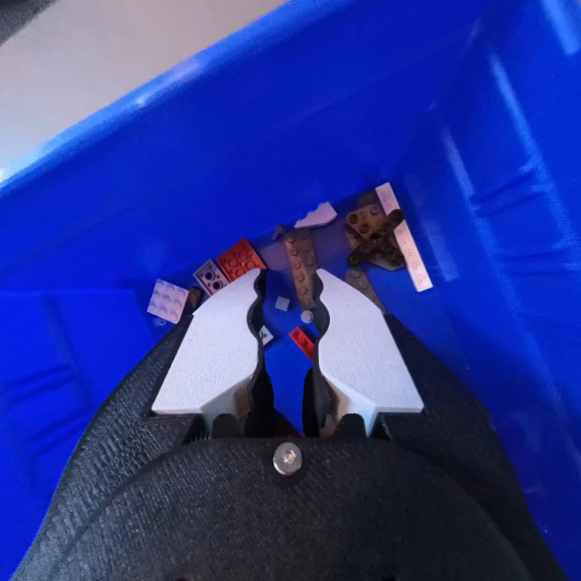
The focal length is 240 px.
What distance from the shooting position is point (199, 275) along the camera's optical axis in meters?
0.16

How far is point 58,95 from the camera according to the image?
0.18 m

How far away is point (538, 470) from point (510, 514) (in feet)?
0.35

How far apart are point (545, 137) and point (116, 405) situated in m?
0.13

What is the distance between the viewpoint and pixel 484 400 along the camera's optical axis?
0.14m

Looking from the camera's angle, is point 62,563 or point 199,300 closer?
point 62,563

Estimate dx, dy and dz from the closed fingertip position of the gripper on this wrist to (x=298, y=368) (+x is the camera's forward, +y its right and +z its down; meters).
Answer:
(0.011, 0.006, 0.059)

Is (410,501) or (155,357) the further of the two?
(155,357)

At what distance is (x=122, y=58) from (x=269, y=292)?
0.630 ft

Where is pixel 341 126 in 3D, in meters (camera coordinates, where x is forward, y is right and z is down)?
(0.088, 0.019, -0.060)

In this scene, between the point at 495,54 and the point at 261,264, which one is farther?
the point at 261,264

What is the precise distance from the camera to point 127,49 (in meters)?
0.17

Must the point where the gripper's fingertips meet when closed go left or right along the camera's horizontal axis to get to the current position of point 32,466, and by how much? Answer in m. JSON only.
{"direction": "left", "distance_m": 0.104}

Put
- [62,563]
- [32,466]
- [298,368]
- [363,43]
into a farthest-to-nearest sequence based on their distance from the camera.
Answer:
[298,368]
[32,466]
[363,43]
[62,563]

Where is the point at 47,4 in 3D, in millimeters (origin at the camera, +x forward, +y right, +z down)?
(176, -175, -206)

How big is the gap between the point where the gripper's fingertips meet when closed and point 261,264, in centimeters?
2.1

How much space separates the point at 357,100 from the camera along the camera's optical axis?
7.9 cm

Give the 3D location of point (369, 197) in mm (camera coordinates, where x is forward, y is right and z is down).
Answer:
(142, 46, -54)

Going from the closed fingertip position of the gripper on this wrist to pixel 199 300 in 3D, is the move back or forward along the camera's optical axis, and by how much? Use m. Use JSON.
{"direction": "forward", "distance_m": 0.020}

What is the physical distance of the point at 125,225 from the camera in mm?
98

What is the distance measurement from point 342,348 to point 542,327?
0.07 meters

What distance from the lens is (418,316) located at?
0.14 m

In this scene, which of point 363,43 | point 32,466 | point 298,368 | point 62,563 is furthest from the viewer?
point 298,368

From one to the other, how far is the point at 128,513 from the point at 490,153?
5.11 inches

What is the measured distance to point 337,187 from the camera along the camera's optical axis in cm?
13.1

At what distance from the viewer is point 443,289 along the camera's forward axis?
0.13 m
